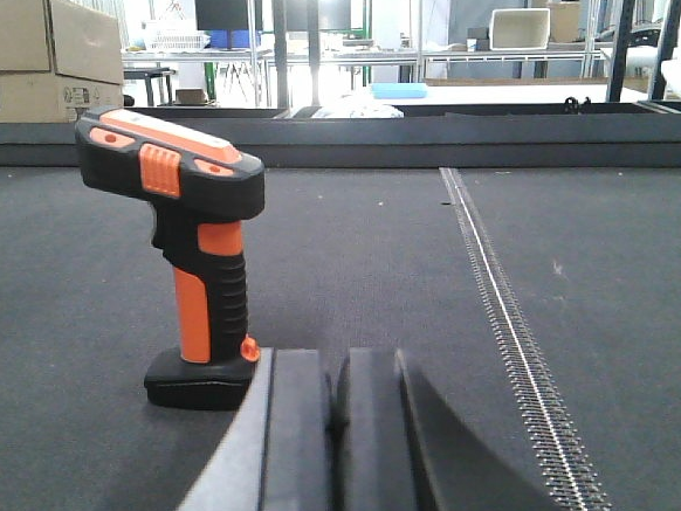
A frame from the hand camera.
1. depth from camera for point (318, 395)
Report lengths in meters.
The camera is 0.098 m from point (318, 395).
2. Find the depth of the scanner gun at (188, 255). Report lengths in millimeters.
Approximately 352 mm.
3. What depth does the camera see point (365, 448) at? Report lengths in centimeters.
The camera is 8.8 cm from point (365, 448).
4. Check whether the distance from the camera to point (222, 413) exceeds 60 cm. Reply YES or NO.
NO
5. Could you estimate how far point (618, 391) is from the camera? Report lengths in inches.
I'd say 15.5 in.
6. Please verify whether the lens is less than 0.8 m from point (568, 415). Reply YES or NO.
YES
